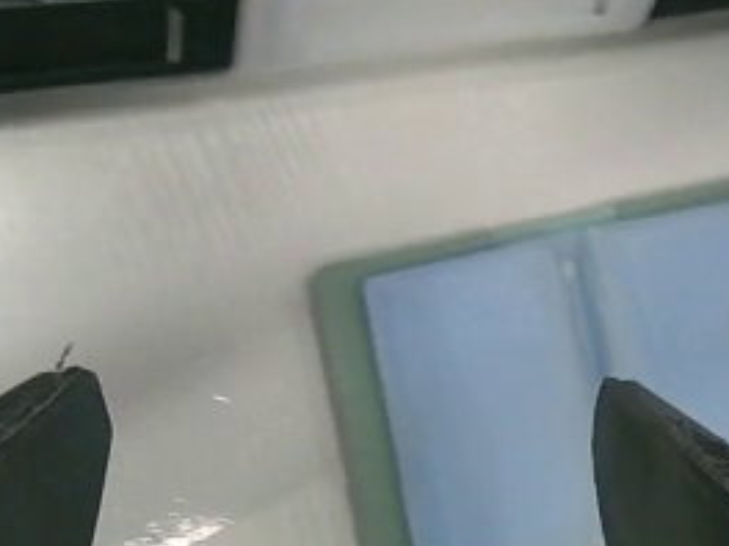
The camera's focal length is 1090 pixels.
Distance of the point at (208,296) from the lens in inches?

11.3 inches.

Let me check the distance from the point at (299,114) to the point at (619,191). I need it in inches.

4.1 inches.

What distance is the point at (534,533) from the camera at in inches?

12.4 inches.

